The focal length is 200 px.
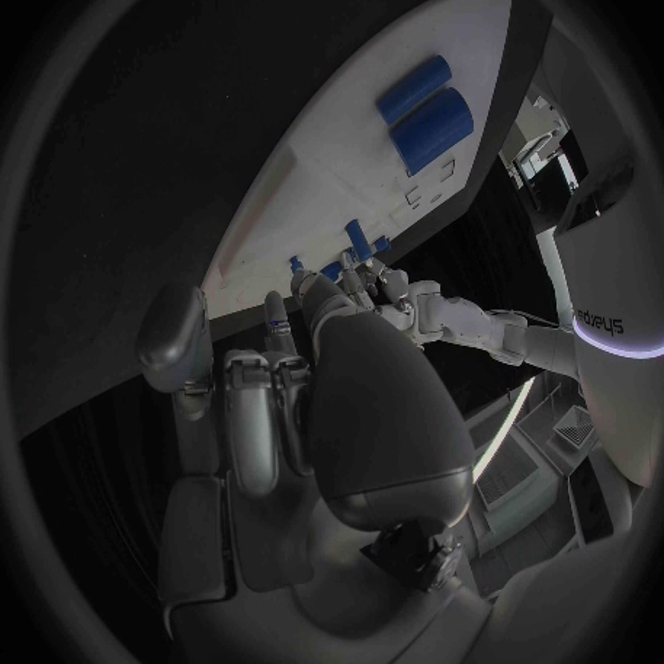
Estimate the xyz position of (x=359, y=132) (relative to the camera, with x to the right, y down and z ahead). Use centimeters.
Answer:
(1.9, -10.3, 10.2)

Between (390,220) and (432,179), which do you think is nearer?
(432,179)

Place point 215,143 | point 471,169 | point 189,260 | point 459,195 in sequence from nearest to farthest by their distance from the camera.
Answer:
point 215,143 < point 189,260 < point 471,169 < point 459,195

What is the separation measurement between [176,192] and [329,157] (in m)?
0.093

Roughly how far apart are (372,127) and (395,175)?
0.084 metres

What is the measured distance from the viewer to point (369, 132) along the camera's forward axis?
4.15 inches

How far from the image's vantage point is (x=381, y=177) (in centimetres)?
16.5

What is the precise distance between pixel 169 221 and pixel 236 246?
0.048 metres

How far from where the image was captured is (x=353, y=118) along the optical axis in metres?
0.089

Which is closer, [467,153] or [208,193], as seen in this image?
[208,193]

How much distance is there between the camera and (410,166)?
112 mm

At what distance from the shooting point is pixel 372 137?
0.110 meters

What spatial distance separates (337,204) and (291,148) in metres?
0.069

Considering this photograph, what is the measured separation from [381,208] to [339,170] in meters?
0.121

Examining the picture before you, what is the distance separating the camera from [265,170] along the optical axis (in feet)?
0.309

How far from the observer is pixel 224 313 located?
24.2 cm

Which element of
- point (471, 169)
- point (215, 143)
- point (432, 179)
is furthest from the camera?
point (471, 169)

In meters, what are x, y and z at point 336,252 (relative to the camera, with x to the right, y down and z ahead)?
(0.006, -0.089, 0.263)

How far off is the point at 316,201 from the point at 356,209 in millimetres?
64

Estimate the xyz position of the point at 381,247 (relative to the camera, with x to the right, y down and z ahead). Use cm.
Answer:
(8.8, -11.9, 32.9)

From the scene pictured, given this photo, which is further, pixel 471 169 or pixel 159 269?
pixel 471 169

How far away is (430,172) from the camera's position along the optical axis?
0.161 metres

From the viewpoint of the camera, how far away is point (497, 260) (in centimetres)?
112.8
